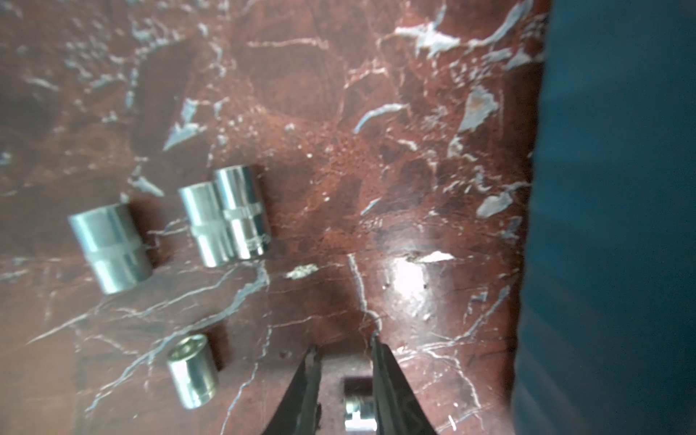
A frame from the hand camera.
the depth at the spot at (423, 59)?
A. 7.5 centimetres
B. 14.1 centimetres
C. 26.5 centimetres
A
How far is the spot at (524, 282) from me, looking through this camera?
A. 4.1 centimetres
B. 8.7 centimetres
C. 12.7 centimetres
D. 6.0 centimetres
B
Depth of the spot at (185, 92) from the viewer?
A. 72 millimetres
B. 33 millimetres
A
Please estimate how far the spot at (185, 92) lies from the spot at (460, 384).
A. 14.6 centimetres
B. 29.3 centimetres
A
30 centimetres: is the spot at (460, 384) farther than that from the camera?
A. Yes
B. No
B
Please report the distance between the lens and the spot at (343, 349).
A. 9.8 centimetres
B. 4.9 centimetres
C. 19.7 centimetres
A
